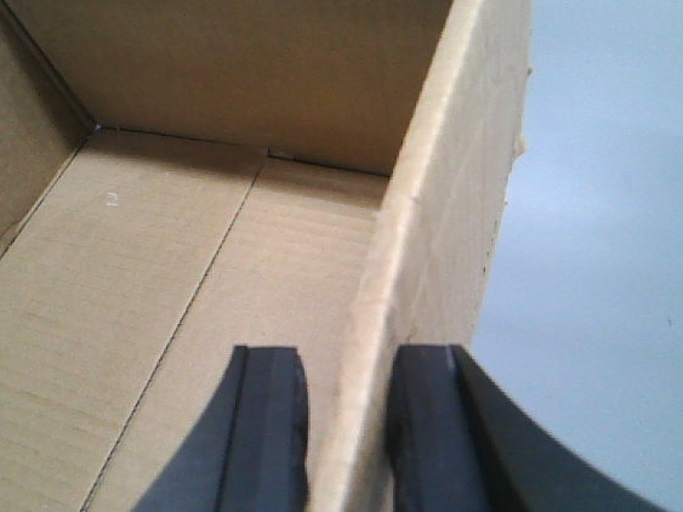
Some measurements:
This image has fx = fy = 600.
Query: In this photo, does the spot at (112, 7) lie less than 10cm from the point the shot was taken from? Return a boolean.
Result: False
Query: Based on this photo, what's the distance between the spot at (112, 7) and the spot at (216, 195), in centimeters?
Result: Approx. 11.8cm.
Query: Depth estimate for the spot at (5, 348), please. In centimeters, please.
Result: Approx. 33.6cm.
